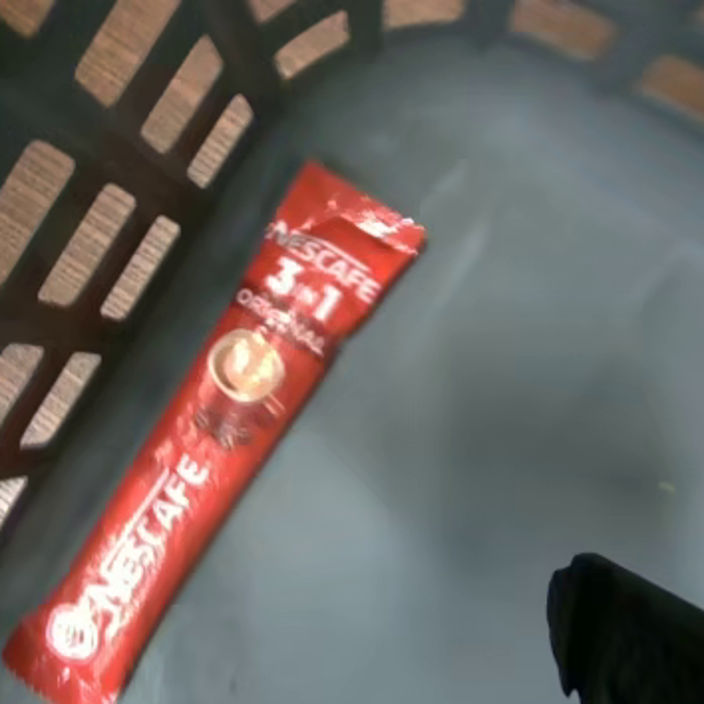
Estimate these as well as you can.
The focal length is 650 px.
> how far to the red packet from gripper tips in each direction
0.8 inches to the right; 1.1 inches up; 3.1 inches forward
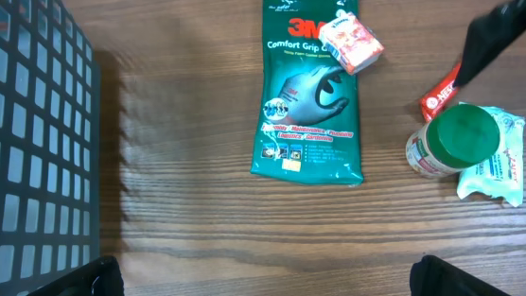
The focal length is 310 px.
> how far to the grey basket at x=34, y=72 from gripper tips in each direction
8.1 inches to the left; 1.1 inches up; 7.9 inches forward
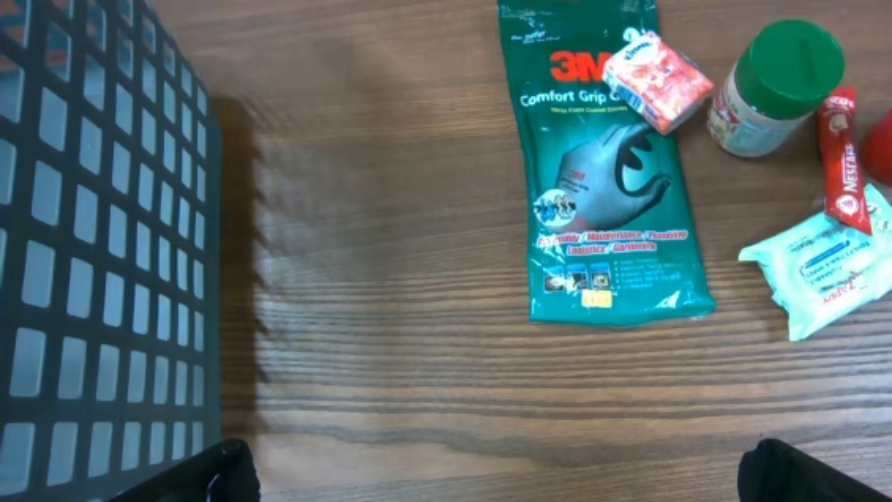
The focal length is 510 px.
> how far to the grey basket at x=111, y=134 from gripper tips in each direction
8.1 inches to the left; 1.0 inches up; 7.9 inches forward
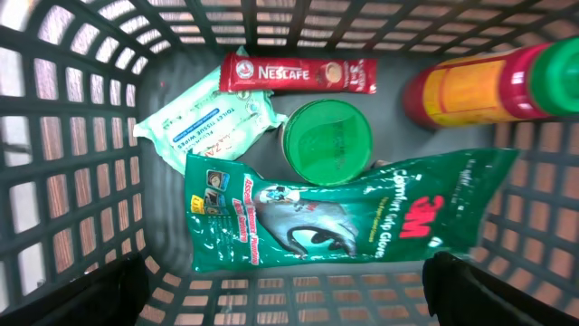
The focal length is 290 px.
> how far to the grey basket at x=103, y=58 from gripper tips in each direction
5.3 inches to the left; 1.9 inches up; 5.9 inches forward
